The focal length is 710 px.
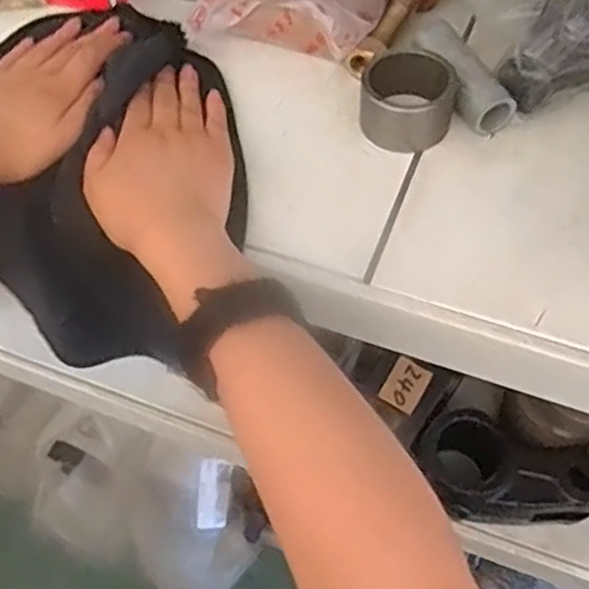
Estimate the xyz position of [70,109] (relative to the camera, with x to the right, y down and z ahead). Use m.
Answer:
(-0.143, -0.118, 0.453)

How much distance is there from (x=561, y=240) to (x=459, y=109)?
4.18 inches

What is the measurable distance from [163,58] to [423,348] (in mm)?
262

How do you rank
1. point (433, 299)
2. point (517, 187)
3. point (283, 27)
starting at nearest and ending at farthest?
1. point (433, 299)
2. point (517, 187)
3. point (283, 27)

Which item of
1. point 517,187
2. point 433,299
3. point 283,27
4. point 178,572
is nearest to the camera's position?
point 433,299

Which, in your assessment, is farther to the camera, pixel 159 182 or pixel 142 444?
pixel 142 444

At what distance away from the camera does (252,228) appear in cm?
42.0

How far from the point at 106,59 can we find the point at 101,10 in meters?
0.069

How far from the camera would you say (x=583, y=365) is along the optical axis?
1.211 ft

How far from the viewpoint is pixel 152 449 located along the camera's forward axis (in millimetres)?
973

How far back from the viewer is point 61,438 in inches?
39.70

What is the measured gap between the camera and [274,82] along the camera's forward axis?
0.492 meters

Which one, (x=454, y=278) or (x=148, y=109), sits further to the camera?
(x=148, y=109)

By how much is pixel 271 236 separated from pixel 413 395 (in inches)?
12.62

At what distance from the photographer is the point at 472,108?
0.441m

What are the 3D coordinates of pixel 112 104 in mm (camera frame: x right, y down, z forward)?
(-119, -124, 464)

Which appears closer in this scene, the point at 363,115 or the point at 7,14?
the point at 363,115

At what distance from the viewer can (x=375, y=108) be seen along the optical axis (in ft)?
1.468

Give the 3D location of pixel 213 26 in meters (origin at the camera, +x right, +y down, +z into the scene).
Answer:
(-0.057, -0.188, 0.497)

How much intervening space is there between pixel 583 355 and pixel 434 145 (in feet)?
0.538

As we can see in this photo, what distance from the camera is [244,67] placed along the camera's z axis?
0.498 meters

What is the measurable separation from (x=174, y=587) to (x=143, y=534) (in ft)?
0.269

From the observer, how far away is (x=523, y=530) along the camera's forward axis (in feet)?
2.235
